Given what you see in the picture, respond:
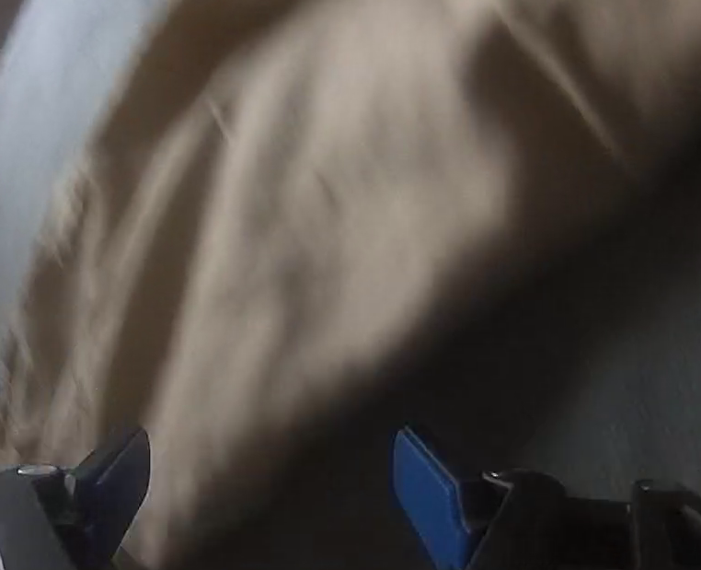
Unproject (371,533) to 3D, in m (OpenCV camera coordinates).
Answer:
(0.007, 0.069, 0.184)

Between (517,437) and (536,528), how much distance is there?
77 mm

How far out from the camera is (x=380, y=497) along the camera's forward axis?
7.23 inches

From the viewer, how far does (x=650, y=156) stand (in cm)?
13.8

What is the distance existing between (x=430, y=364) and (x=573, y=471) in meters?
0.051

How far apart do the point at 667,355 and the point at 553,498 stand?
0.194ft

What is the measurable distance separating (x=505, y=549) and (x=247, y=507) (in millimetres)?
153

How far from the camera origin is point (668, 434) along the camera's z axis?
0.421ft

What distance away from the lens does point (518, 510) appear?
84mm

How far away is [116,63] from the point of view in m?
0.425

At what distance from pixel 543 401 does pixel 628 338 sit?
25mm

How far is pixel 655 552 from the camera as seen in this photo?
0.071 m

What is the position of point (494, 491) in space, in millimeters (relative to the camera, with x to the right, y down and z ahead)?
(21, 29, 94)

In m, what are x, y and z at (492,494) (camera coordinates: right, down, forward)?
(0.021, 0.030, 0.094)

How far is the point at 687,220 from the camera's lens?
0.132 metres

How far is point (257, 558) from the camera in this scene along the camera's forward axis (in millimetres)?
219

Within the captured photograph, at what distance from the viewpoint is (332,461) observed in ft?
0.657
